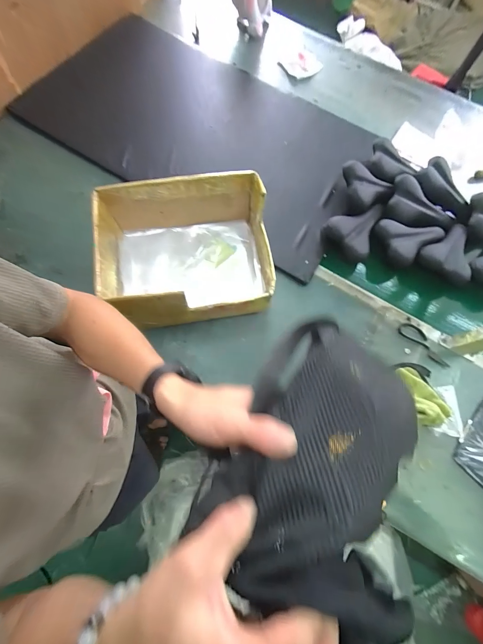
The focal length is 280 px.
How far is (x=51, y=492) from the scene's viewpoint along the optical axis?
0.352m

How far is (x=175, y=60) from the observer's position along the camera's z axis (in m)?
1.067

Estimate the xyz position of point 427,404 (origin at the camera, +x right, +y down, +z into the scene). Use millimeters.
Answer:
(472, 210, 721)

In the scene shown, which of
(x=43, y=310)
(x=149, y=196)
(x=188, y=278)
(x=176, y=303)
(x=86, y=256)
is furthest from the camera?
(x=86, y=256)

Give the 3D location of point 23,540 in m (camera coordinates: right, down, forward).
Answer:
(-0.227, 0.227, 0.296)

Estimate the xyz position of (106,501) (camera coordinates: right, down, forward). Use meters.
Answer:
(-0.237, 0.316, 0.502)

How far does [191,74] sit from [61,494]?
132.9cm

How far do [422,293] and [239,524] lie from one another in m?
1.032

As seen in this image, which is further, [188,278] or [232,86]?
[232,86]

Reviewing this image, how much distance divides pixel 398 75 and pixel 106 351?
1534 mm

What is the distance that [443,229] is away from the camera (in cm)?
92.6

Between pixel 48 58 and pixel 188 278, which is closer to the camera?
pixel 188 278

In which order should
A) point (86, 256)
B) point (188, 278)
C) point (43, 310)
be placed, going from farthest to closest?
point (86, 256) > point (188, 278) > point (43, 310)

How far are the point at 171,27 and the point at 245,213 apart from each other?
33.71 inches

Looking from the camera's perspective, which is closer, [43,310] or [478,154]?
[43,310]

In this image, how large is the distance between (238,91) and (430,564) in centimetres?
208.9

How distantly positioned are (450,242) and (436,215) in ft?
0.321

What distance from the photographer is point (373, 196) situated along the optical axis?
0.915 metres

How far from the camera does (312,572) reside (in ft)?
0.571

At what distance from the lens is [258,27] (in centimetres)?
112.8

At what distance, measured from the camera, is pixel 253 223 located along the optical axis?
826mm

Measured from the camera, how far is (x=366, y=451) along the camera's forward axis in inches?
9.07

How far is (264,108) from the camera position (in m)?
1.033
